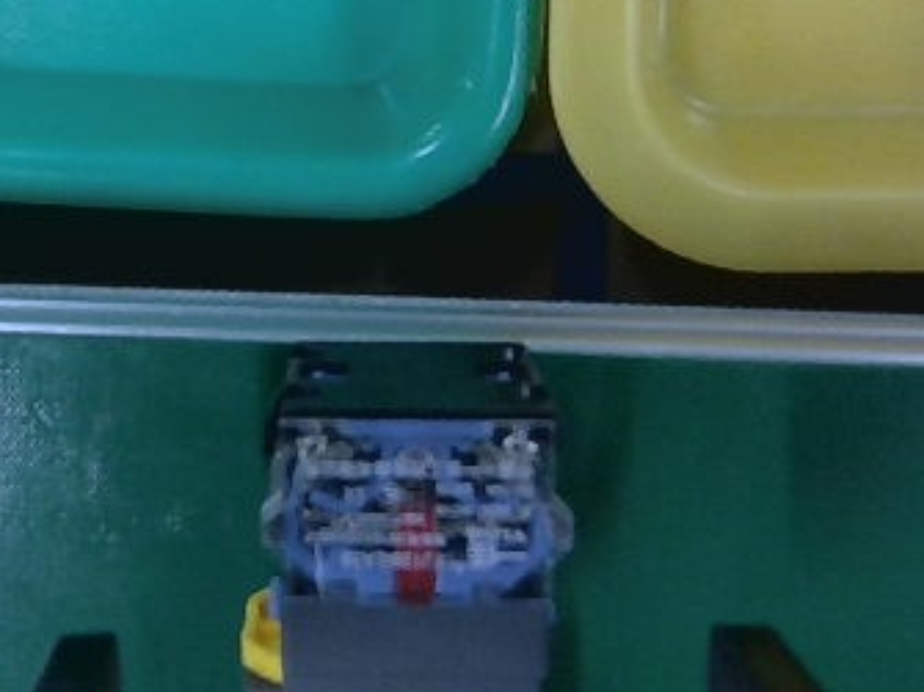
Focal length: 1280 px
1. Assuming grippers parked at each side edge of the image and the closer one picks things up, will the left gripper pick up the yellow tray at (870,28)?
No
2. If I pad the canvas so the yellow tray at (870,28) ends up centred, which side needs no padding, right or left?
Left
